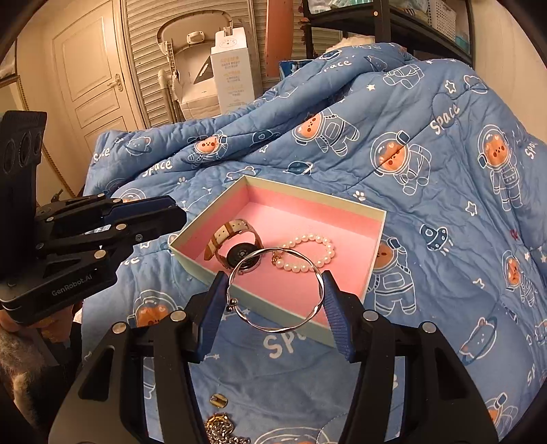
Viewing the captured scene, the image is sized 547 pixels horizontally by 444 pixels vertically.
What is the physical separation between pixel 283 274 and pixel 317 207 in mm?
96

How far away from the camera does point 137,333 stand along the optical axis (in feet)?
0.208

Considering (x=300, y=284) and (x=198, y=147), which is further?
(x=198, y=147)

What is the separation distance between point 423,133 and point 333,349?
31.4 centimetres

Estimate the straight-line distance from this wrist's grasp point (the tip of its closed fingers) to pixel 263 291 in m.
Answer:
0.095

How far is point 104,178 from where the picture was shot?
0.331 metres

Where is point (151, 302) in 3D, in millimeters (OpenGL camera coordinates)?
(-141, -95, -202)

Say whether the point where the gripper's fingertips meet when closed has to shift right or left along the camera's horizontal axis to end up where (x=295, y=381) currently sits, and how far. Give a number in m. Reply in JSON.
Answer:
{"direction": "right", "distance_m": 0.019}

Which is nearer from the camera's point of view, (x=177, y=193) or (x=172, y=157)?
(x=177, y=193)

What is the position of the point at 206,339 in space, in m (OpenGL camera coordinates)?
(-0.027, -0.049, -0.073)

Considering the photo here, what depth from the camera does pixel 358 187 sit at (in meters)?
0.316

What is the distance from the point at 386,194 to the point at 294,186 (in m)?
0.149

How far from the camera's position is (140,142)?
343 millimetres

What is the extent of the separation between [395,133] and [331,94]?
0.509ft

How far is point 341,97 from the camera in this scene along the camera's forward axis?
1.138ft

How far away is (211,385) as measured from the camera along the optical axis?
14.1cm

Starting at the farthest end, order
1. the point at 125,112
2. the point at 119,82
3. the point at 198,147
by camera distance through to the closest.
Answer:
the point at 125,112, the point at 119,82, the point at 198,147

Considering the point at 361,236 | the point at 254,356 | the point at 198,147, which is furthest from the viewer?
the point at 198,147

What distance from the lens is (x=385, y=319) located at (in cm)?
7.0

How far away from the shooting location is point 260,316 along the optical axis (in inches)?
7.60

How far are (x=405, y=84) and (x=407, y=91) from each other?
13 mm

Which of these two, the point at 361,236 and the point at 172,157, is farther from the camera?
the point at 172,157

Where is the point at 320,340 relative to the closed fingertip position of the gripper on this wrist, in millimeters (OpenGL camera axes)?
(41, -69, -32)

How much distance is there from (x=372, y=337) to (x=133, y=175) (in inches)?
18.47

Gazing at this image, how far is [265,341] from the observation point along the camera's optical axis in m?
0.174

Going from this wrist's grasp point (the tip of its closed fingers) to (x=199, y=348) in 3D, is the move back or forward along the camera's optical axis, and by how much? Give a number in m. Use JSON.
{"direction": "back", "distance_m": 0.065}

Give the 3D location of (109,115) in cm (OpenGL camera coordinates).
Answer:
(-164.5, 105.7, -142.9)
